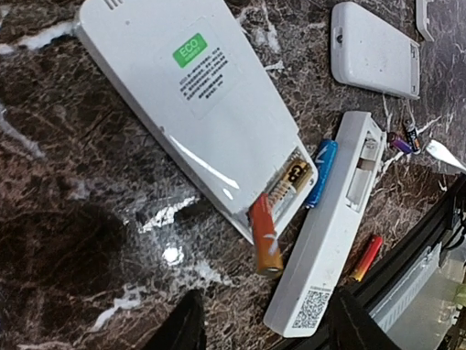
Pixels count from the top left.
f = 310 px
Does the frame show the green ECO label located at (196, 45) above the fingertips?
yes
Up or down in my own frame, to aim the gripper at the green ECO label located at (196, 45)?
up
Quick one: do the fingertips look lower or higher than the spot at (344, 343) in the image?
higher
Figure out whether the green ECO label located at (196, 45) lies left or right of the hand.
left
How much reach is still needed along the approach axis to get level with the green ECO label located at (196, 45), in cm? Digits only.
5.4
